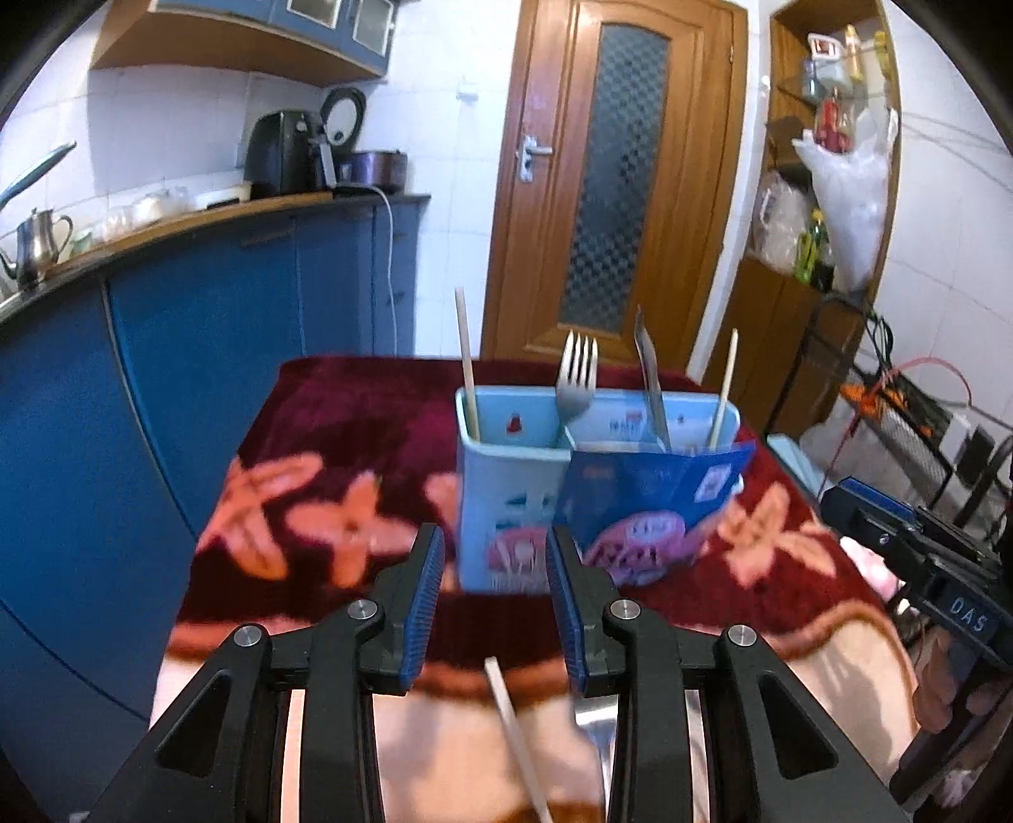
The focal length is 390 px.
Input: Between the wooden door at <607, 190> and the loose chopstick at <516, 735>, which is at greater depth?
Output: wooden door
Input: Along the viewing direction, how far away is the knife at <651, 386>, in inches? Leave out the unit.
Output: 9.0
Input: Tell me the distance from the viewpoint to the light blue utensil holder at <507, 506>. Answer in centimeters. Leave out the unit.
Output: 19.5
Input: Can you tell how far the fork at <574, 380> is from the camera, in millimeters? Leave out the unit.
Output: 230
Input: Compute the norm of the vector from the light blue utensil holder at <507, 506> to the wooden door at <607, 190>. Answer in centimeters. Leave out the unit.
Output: 138.1
